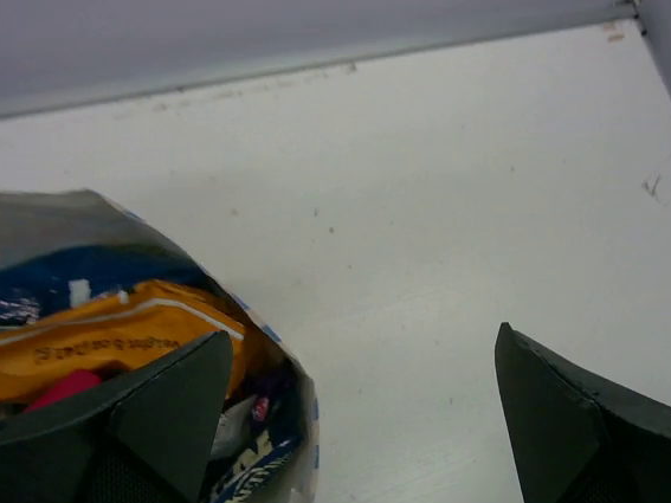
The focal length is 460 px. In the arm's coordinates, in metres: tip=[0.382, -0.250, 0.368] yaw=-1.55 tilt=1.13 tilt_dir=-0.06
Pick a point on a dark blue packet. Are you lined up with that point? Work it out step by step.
Dark blue packet: at (236, 498)
Where the gripper would land, going straight down: (312, 403)
Error right in the image ≈ -0.052 m
Error up in the image ≈ -0.065 m
Image right, in the arm's axes = (cos(yaw), sin(yaw)) = (cos(-1.55), sin(-1.55)) = (0.021, -1.000)
Image up, in the arm's axes = (-sin(yaw), cos(yaw)) = (1.000, 0.021)
Move = error right × image right + error up × image up = -0.052 × (0.021, -1.000) + (-0.065) × (1.000, 0.021) = (-0.066, 0.051) m
Goal = tip + move = (0.382, -0.250) + (-0.066, 0.051) = (0.316, -0.199) m
Distance to move = √((-0.066)² + 0.051²) = 0.083 m
Lined up (within 0.02 m)? 0.083 ≥ 0.02, so no
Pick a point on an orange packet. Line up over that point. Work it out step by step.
Orange packet: at (117, 346)
Where the gripper would land, going straight down: (312, 403)
Error right in the image ≈ -0.118 m
Error up in the image ≈ 0.021 m
Image right, in the arm's axes = (cos(yaw), sin(yaw)) = (cos(-1.55), sin(-1.55)) = (0.021, -1.000)
Image up, in the arm's axes = (-sin(yaw), cos(yaw)) = (1.000, 0.021)
Move = error right × image right + error up × image up = -0.118 × (0.021, -1.000) + 0.021 × (1.000, 0.021) = (0.019, 0.118) m
Goal = tip + move = (0.382, -0.250) + (0.019, 0.118) = (0.401, -0.132) m
Distance to move = √(0.019² + 0.118²) = 0.120 m
Lined up before the move (within 0.02 m)? 0.120 ≥ 0.02, so no
